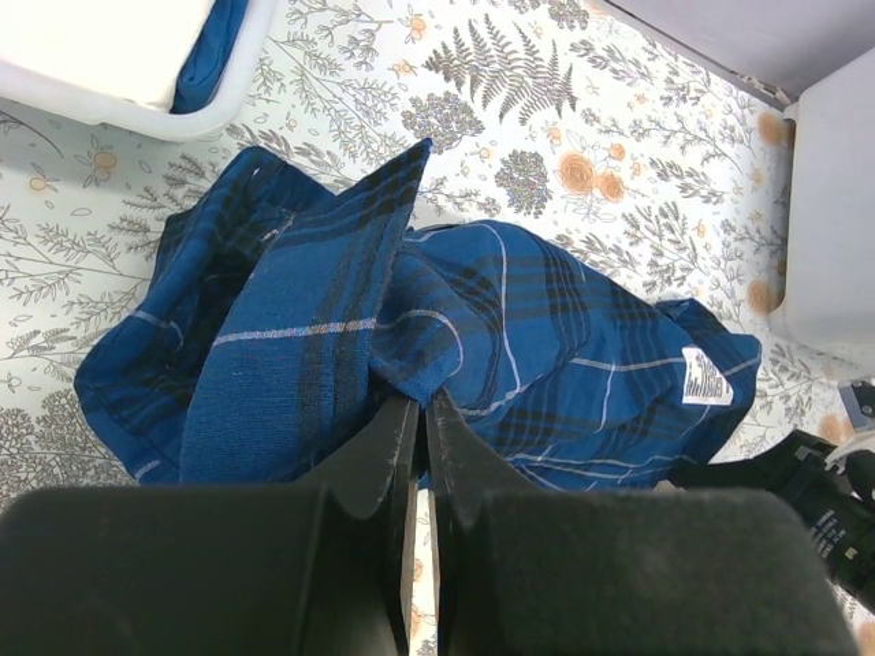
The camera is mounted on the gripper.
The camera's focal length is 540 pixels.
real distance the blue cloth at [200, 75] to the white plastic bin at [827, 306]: 57 centimetres.
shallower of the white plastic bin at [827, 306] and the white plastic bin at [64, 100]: The white plastic bin at [64, 100].
